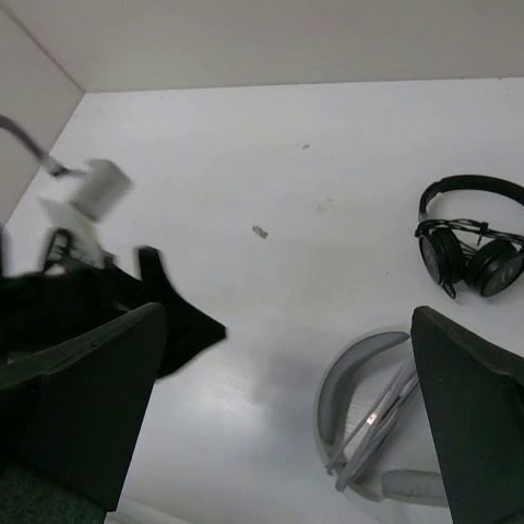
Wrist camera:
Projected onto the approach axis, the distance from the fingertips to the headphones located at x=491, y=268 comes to 21.3 centimetres.
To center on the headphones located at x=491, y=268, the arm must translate right.
